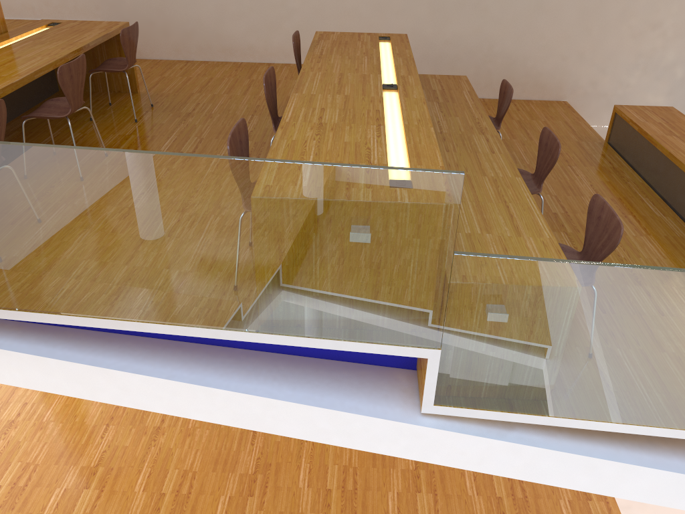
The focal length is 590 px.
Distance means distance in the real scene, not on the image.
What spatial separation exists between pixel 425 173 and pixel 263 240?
0.66m

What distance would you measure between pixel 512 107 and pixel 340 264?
186 inches

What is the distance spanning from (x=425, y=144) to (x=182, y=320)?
52.3 inches

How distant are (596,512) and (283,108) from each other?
13.8 ft

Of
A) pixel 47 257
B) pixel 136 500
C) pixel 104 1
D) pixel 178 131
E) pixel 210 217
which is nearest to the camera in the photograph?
pixel 210 217

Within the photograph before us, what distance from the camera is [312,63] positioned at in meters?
3.97

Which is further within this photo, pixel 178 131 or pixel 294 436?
pixel 178 131

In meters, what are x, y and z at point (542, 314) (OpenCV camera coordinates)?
(0.77, 0.22, 2.27)

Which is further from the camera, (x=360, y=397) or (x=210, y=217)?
(x=360, y=397)

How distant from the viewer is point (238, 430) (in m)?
5.63

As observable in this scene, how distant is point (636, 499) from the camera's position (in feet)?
8.67

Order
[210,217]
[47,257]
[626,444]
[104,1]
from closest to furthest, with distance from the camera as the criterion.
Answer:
[210,217] → [47,257] → [626,444] → [104,1]

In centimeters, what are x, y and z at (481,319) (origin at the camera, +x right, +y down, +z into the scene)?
(54, 24, 232)

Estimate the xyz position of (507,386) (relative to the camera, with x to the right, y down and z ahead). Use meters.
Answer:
(0.69, 0.54, 2.48)

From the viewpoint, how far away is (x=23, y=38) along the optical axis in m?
4.56

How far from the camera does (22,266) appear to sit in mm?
2445

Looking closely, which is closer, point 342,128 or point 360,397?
point 360,397

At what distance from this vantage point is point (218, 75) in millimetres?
5960

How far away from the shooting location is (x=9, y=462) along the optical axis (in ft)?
17.3

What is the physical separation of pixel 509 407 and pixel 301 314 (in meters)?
0.98

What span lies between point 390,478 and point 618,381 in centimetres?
305

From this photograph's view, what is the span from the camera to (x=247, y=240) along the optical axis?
226 centimetres

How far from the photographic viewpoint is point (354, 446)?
2685 mm
